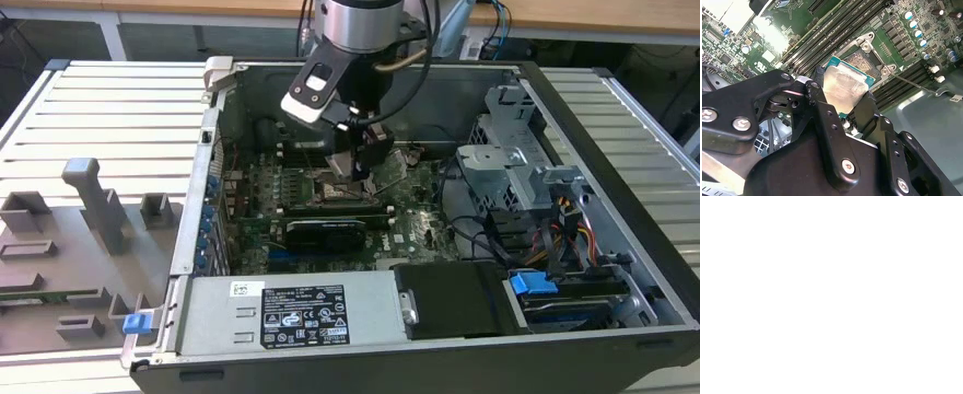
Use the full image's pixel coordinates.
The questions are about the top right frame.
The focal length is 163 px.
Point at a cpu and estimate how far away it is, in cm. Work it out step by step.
Location: (844, 87)
Edges: (823, 77), (860, 99)
Size in pixels = √((860 − 823)² + (99 − 77)²) = 43 px
True size ≈ 4.0 cm
Depth = focal length × true size ÷ size in pixels = 163 × 4.0 ÷ 43 = 15.2 cm
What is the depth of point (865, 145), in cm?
8.9
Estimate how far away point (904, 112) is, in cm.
24.5
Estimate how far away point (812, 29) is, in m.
0.192
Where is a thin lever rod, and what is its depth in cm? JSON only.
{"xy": [909, 81], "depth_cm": 23.2}
